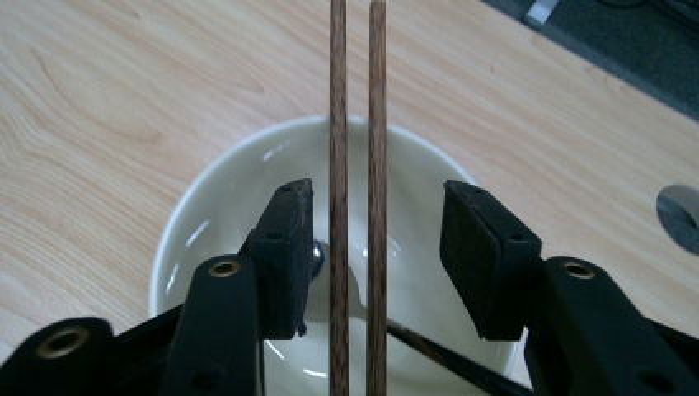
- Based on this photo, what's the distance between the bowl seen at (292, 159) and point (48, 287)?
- approx. 5.2 inches
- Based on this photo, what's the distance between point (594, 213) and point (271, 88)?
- approx. 8.5 inches
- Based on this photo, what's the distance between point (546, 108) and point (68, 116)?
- approx. 11.8 inches
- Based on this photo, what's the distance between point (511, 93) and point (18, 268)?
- approx. 11.9 inches
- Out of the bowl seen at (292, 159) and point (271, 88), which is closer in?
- the bowl seen at (292, 159)
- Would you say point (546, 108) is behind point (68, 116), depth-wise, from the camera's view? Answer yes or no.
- yes
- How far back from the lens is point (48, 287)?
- approx. 6.5 inches
